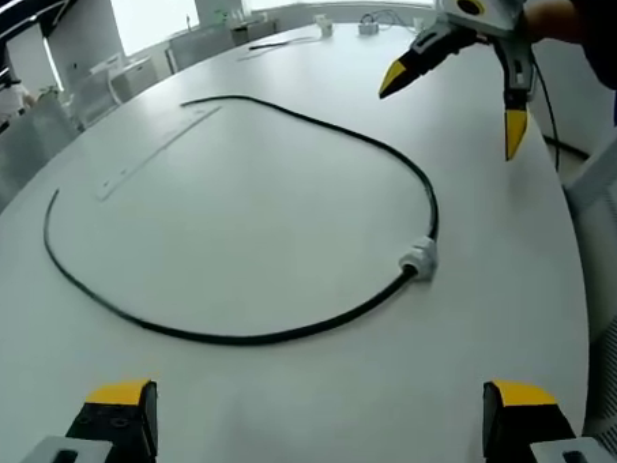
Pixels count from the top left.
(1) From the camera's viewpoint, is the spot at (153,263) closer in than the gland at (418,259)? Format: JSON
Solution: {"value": false}
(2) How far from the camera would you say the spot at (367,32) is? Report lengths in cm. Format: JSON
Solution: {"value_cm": 108.9}
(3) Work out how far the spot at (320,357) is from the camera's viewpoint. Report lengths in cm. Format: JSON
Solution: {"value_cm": 16.6}
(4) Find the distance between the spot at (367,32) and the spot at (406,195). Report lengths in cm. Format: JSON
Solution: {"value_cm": 123.4}
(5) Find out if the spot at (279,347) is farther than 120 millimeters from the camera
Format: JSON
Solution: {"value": true}
